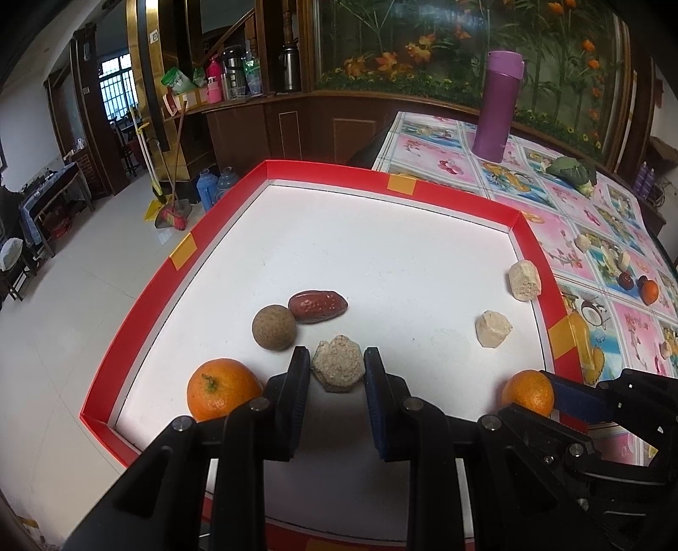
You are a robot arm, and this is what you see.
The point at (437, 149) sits 37.7cm from the camera.
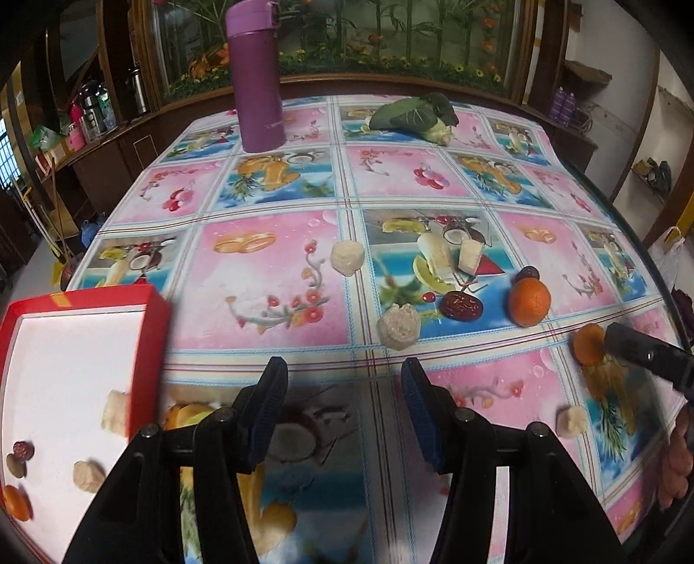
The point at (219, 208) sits 23.5cm from the camera.
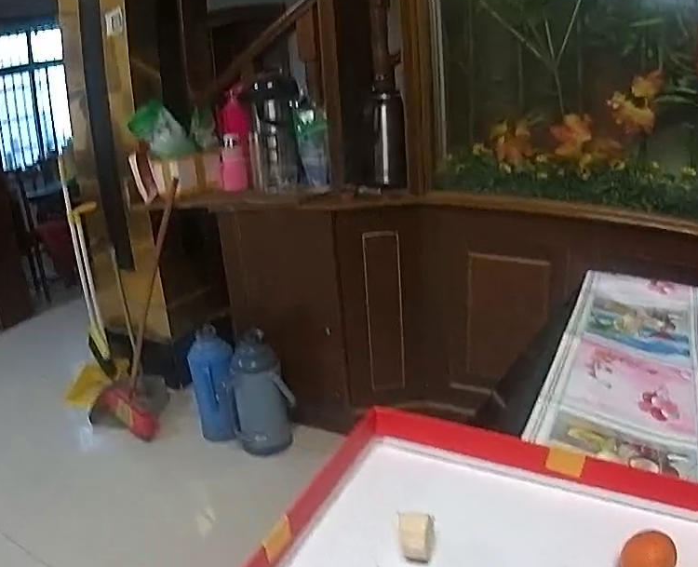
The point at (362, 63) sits 164.9cm from the camera.
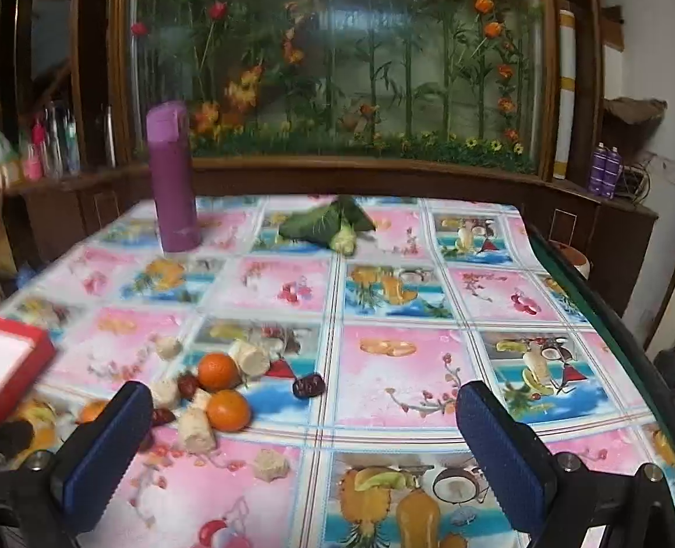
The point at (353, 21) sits 110.1cm from the camera.
